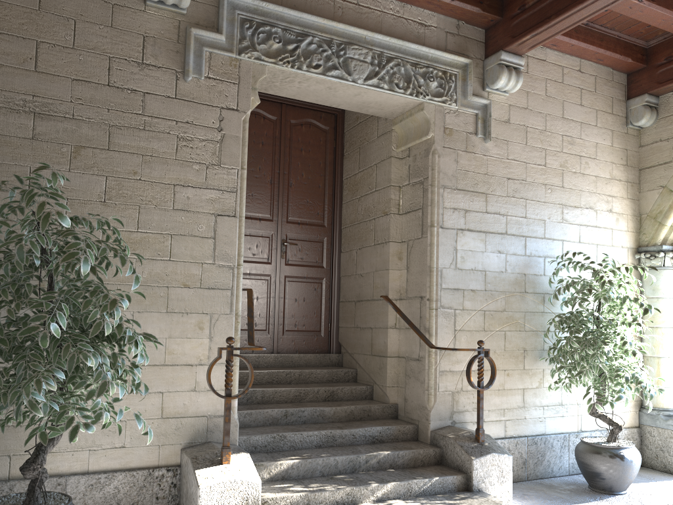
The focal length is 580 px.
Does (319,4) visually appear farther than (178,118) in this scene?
Yes

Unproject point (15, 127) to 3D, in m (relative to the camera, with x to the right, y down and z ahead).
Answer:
(-1.53, -0.72, 2.78)

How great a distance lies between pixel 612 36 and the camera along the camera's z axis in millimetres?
4444

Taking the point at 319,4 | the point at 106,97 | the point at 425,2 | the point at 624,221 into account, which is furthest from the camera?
the point at 624,221

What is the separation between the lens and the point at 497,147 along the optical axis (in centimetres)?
411

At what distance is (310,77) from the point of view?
351cm

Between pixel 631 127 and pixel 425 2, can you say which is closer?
pixel 425 2

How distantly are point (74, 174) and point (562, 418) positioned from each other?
3595 mm

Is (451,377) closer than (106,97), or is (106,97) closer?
(106,97)

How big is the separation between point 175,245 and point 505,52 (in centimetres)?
257

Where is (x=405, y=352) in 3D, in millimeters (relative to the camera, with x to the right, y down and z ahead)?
(480, 506, 4034)

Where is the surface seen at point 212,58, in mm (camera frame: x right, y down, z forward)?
(-687, -1224, 3228)

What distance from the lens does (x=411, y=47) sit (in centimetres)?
379

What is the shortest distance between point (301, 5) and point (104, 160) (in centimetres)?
151

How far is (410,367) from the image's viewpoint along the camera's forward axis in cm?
397

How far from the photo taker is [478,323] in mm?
3959

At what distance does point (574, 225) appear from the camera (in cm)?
441

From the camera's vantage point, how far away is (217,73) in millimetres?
3235

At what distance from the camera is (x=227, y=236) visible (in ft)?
10.5

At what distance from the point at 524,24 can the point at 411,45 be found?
74cm

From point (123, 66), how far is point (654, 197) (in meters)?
4.01

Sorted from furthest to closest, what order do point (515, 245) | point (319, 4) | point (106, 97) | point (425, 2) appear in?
point (515, 245), point (425, 2), point (319, 4), point (106, 97)

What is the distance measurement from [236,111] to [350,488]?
7.04 feet
